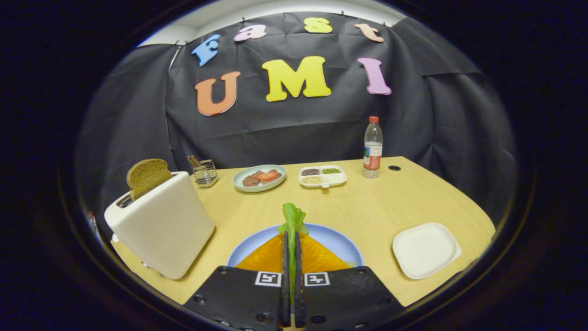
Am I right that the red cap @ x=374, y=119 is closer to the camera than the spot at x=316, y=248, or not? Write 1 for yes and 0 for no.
0
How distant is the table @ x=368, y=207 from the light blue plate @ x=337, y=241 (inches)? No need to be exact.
Just about 6 in.
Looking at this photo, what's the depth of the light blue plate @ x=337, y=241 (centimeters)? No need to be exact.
Somewhere near 22 cm.
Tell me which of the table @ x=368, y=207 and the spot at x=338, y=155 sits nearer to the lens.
That would be the table @ x=368, y=207.
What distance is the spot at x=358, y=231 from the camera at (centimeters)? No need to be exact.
Approximately 26 cm.
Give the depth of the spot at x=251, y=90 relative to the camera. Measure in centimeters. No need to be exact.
Close to 71 cm.
